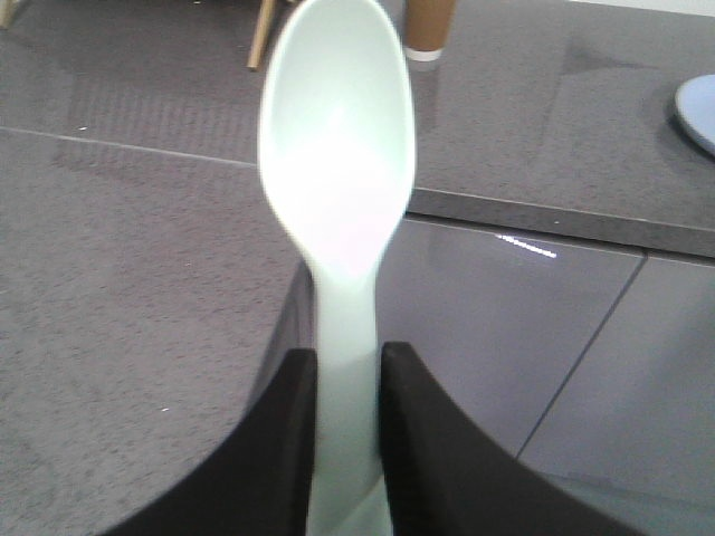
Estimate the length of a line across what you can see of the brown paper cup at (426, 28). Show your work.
True span ~ 6.4 cm
Opposite edges: (406, 28), (448, 30)
Apparent span = sqrt((448 - 406)**2 + (30 - 28)**2) = 42 px
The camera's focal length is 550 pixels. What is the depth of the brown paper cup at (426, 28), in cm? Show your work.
Depth = focal length * true span / apparent span = 550 * 6.4 / 42 = 83.8 cm
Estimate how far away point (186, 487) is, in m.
0.07
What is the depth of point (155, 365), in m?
0.48
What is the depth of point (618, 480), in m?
1.10
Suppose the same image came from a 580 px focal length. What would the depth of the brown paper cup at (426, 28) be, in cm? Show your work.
Depth = focal length * true span / apparent span = 580 * 6.4 / 42 = 88.4 cm
